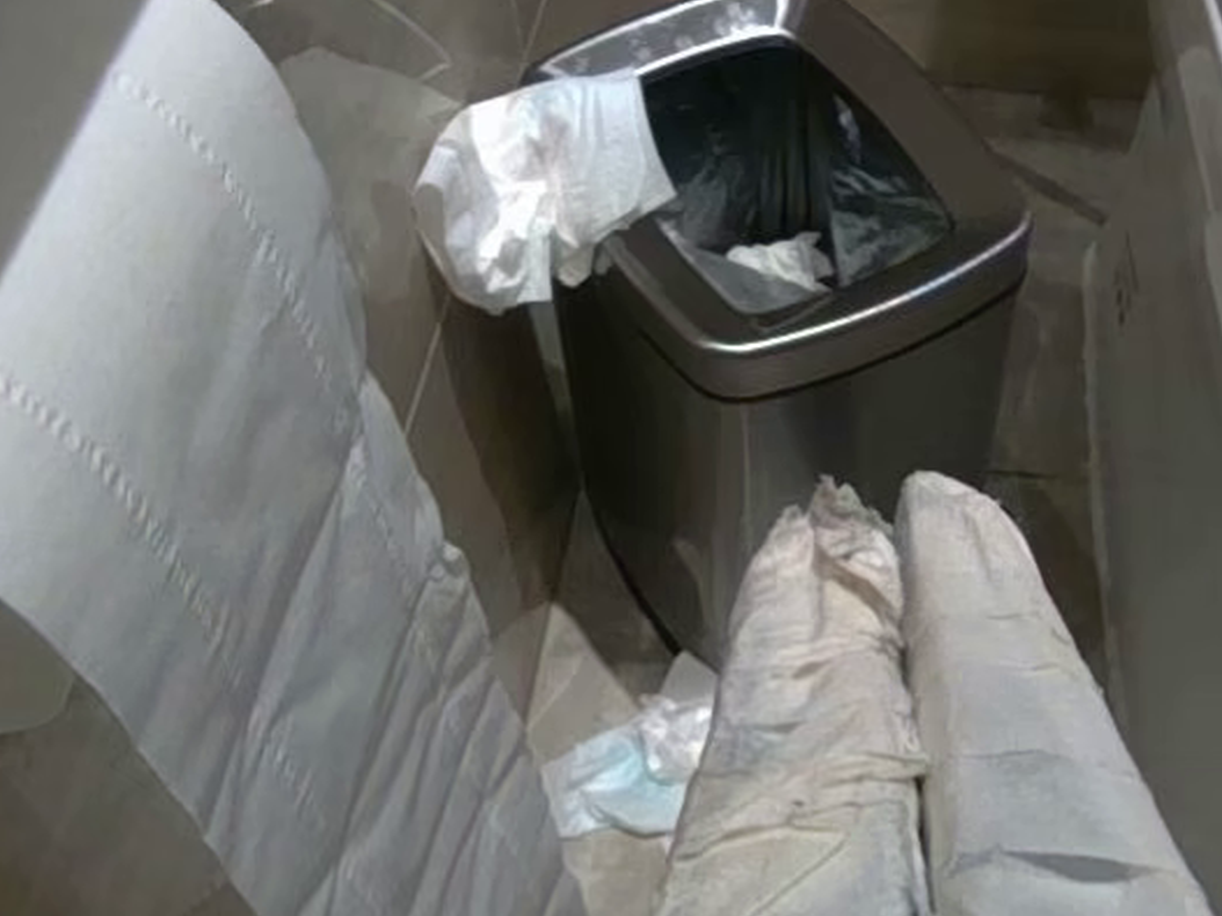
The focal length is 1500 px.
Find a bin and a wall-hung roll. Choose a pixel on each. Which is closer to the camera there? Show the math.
Bin: at (754, 383), depth ≈ 61.9 cm
Wall-hung roll: at (3, 372), depth ≈ 16.6 cm
Compare the depths: 16.6 < 61.9
Answer: wall-hung roll
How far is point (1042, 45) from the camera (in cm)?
110.4
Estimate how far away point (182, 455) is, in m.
0.198
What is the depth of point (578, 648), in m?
0.854
